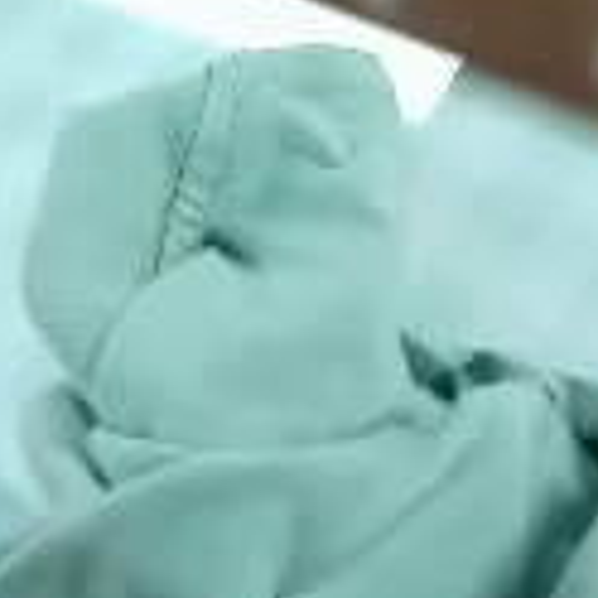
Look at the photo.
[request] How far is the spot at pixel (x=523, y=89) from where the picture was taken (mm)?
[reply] About 635 millimeters.
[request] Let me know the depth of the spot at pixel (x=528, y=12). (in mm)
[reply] Maybe 656 millimeters.
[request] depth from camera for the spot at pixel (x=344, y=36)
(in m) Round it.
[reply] Estimated at 0.67 meters.
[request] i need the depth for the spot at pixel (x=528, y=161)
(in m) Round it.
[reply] I'd say 0.61 meters.
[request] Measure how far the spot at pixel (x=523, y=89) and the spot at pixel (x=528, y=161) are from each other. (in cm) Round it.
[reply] approx 5 centimeters
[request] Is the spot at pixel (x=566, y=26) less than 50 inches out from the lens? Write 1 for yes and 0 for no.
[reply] 1
